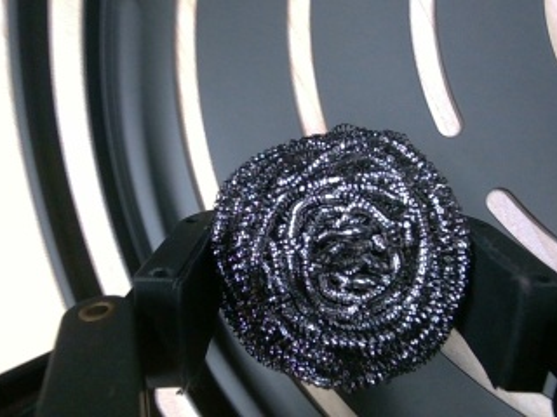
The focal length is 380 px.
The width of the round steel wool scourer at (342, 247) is 4.6 centimetres.
